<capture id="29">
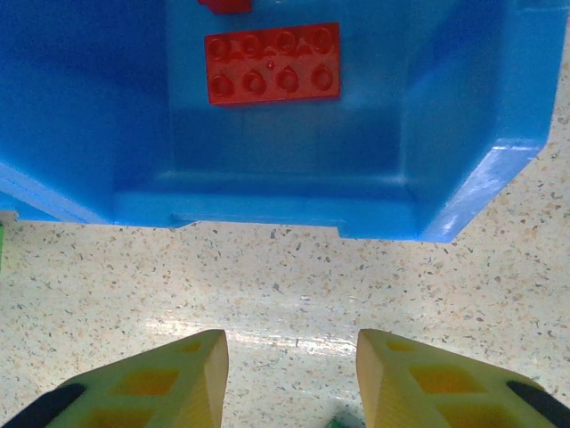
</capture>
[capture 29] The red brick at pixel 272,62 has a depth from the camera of 159 mm.
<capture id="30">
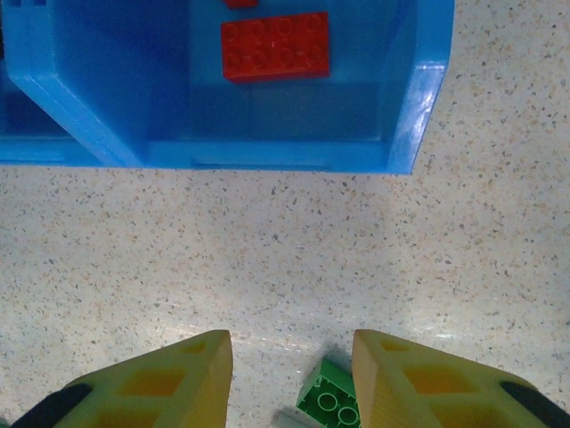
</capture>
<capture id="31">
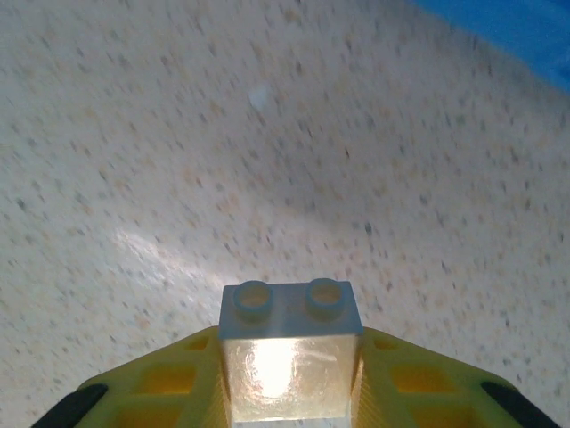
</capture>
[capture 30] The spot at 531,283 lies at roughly 215 mm from the camera.
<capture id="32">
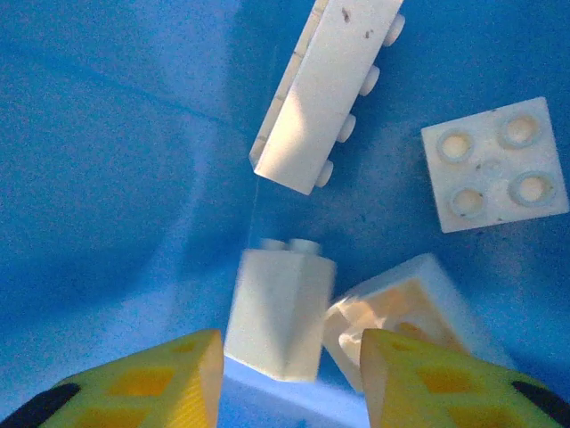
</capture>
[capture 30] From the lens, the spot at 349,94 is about 215 mm away.
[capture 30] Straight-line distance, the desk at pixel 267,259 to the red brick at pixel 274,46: 136 mm.
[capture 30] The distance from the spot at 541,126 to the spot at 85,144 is 253 mm.
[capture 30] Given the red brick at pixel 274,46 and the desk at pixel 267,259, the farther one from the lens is the desk.
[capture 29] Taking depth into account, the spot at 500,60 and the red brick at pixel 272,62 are 112 mm apart.
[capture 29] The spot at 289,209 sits 139 mm from the camera.
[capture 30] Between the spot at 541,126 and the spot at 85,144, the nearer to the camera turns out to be the spot at 85,144.
